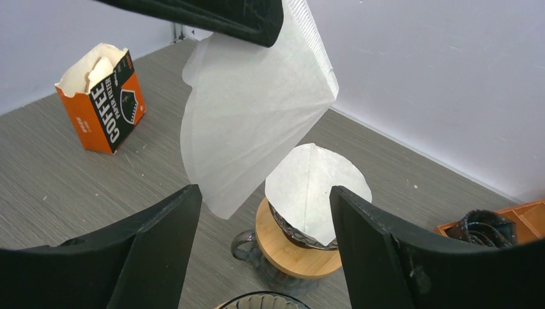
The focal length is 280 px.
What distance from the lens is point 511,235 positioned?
0.418m

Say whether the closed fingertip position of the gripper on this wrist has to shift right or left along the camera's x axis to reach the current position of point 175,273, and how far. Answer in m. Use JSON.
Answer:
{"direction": "left", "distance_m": 0.035}

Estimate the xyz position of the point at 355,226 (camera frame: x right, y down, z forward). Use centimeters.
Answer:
(3.4, 2.7, 10.8)

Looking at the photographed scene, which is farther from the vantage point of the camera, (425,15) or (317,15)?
(317,15)

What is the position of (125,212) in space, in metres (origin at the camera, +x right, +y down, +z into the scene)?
(-0.217, 0.082, 0.418)

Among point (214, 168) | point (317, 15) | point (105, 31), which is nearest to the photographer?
point (214, 168)

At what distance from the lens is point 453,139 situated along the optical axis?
0.598 metres

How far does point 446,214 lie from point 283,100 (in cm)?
52.1

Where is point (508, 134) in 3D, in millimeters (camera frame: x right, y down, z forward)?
(469, -47, 538)

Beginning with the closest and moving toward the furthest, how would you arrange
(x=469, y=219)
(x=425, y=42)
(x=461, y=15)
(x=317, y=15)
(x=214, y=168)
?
(x=214, y=168) → (x=469, y=219) → (x=461, y=15) → (x=425, y=42) → (x=317, y=15)

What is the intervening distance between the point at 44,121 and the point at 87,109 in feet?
0.587

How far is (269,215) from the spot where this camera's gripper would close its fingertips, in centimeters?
18.8

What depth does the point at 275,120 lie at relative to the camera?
140mm

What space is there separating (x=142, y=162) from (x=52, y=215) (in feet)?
0.485

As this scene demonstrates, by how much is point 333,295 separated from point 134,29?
0.748 metres

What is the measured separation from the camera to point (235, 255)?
362mm

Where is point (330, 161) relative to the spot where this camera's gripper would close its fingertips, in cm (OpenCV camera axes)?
(6.8, -1.4, 14.4)

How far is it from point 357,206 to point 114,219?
403mm

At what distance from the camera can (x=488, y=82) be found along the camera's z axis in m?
0.509

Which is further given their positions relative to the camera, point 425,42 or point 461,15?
point 425,42

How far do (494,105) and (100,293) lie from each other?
26.42 inches

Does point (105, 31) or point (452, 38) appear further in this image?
point (105, 31)

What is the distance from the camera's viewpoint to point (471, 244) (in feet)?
0.235

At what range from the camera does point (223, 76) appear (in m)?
0.114

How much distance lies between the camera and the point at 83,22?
0.593m

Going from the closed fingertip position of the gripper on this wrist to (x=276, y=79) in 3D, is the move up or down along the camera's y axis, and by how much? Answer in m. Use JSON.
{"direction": "up", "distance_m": 0.054}

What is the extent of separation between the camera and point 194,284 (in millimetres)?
365
